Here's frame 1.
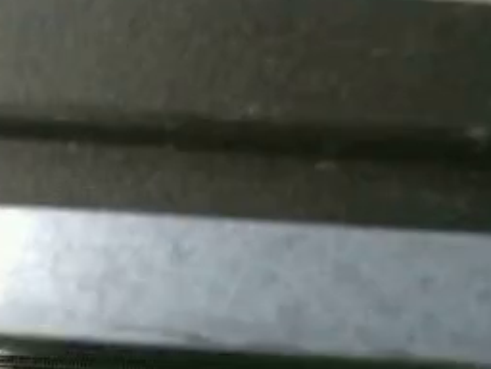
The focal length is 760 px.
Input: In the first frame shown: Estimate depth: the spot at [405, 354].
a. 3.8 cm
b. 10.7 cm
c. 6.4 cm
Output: a.
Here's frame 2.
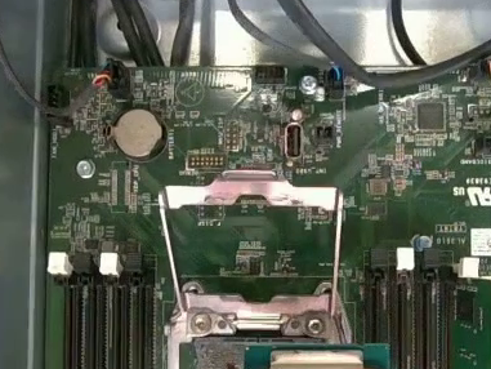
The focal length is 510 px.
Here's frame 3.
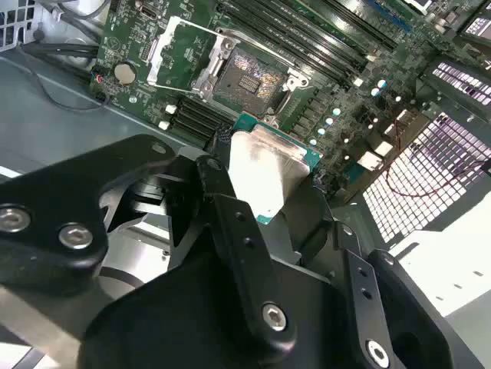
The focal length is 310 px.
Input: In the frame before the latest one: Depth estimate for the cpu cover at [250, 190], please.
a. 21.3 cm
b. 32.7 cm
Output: a.
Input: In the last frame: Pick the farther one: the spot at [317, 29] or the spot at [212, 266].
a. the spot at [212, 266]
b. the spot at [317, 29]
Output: b.
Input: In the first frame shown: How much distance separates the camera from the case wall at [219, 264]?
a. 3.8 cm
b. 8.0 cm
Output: a.
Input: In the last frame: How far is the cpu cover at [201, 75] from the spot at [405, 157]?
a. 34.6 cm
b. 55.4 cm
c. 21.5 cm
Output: c.
